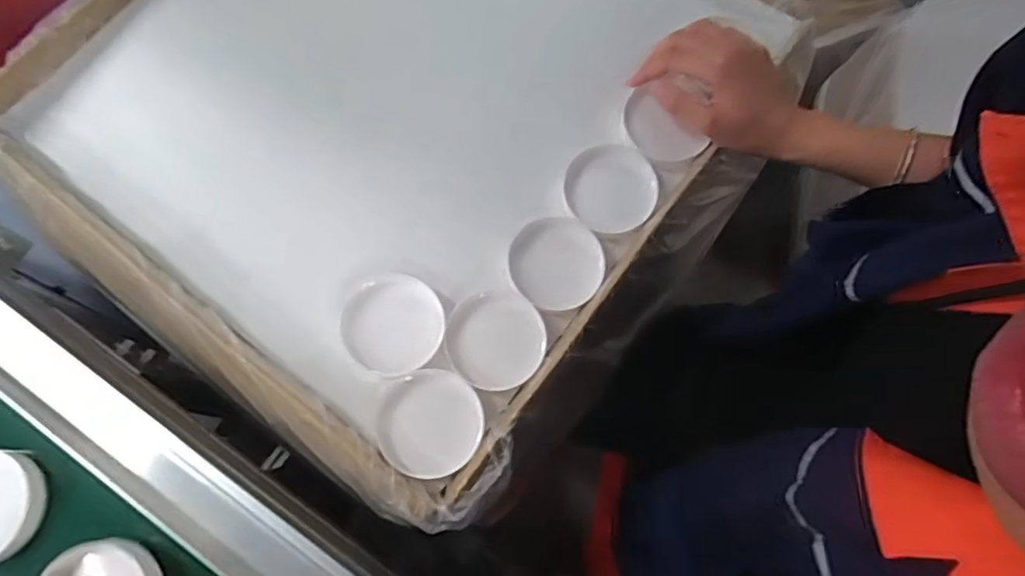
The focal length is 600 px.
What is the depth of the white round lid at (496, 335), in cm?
46.2
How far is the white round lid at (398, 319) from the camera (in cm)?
45.9
